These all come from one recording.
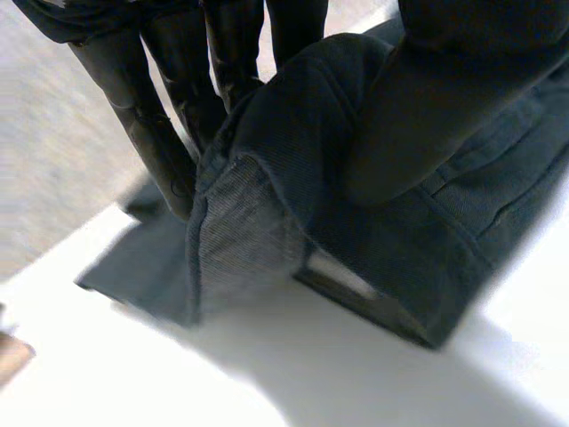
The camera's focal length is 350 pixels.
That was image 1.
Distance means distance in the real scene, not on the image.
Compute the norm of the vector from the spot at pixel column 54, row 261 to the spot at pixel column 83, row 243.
0.051 meters
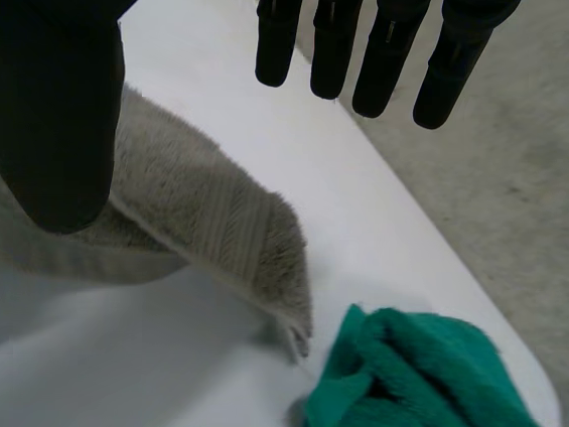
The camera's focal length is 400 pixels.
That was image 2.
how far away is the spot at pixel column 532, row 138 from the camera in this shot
0.489 meters
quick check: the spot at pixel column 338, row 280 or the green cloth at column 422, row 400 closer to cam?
The green cloth at column 422, row 400
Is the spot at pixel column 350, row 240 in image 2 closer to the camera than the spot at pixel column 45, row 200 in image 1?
Yes
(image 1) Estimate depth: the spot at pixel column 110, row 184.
0.644 meters
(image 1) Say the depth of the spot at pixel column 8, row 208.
0.580 meters
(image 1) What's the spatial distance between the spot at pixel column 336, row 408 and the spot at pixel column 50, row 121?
0.625 meters
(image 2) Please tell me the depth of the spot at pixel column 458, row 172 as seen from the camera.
0.541 meters
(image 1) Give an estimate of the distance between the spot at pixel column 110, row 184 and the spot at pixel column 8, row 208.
0.161 meters
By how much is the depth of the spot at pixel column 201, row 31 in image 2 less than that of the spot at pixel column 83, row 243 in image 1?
0.111 meters
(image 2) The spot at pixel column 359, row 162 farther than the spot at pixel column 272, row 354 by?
0.281 meters
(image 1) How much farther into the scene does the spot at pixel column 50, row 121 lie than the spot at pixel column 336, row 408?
0.369 meters
